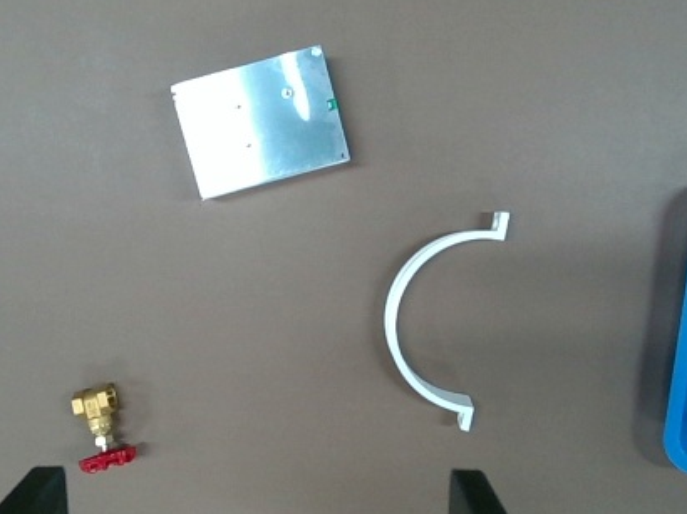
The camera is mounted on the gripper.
Work out how far the spot at pixel column 506, row 154 is from the camera's viewpoint.
59.2 cm.

What's the camera depth reading for the spot at pixel column 656, row 325?
61.8 cm.

Where along the depth axis is the spot at pixel column 558, row 126, counting from the camera?
59.2 cm.

Need depth of the spot at pixel column 485, row 233 from the camera.
57.6 cm.

the depth at the spot at pixel column 304, row 303?
59.7 cm.

Quick one: depth of the spot at pixel column 599, row 77?
59.0 cm.

If you measured straight from the spot at pixel column 297, row 208 to the spot at pixel column 506, row 154 with a ruler, what would you get?
19.4 cm.

